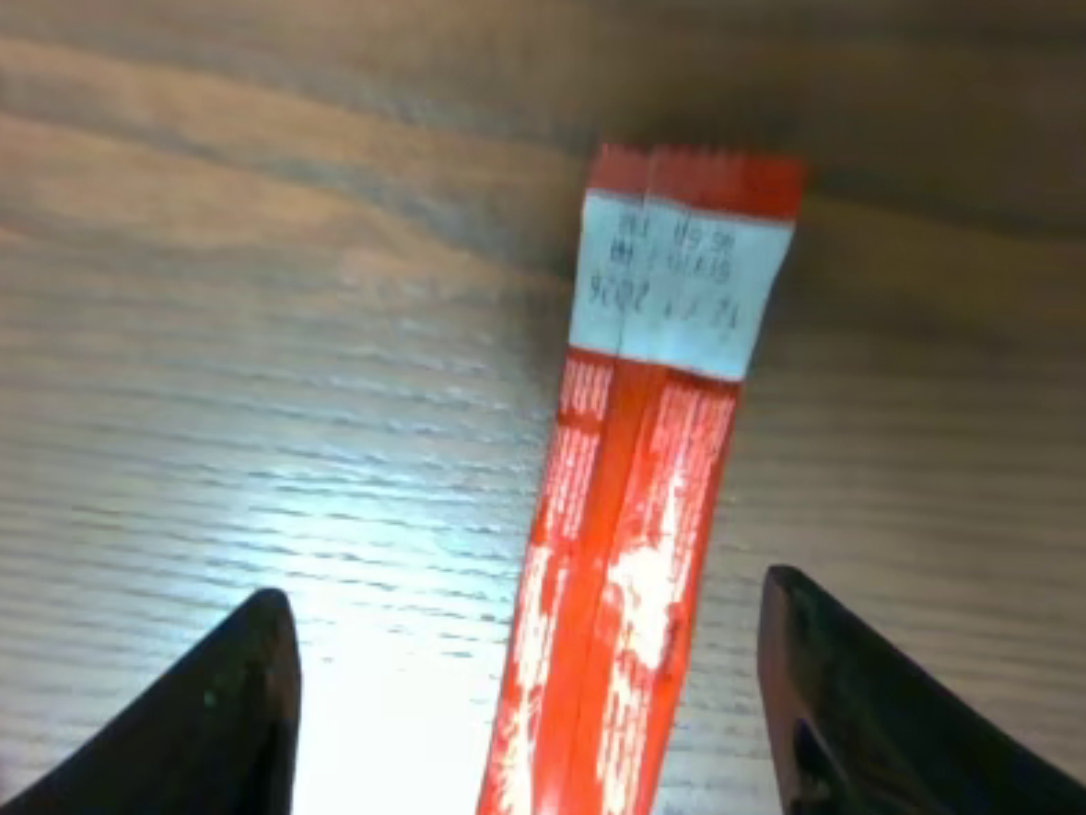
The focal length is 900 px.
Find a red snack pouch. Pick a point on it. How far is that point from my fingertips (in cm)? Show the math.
Where the fingertips would meet: at (504, 657), depth ≈ 9.5 cm
Red snack pouch: at (689, 211), depth ≈ 13.7 cm
Forward = object depth - fingertip depth = 13.7 - 9.5 = 4.2 cm
Right of the fingertips ≈ 2.8 cm
Down from the fingertips ≈ -5.3 cm
Total distance = √(forward² + right² + down²) = √(4.2² + 2.8² + (-5.3)²) = 7.3 cm
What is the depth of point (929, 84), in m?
0.14
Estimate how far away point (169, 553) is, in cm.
16.2
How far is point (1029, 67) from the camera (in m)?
0.14
